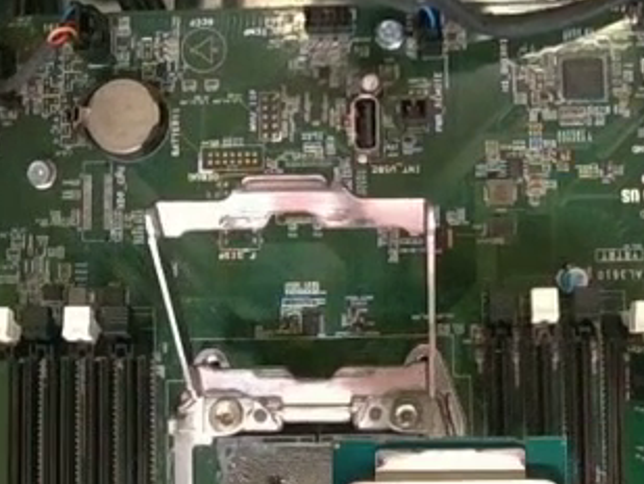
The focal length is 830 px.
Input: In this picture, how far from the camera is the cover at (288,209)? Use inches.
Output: 8.7 in
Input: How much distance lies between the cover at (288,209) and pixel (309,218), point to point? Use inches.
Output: 0.2 in
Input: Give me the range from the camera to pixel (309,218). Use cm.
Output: 22.1 cm
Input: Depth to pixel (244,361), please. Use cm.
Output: 22.1 cm
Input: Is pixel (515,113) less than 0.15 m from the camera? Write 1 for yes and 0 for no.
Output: 0
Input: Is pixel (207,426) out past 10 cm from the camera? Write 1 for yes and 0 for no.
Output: 1
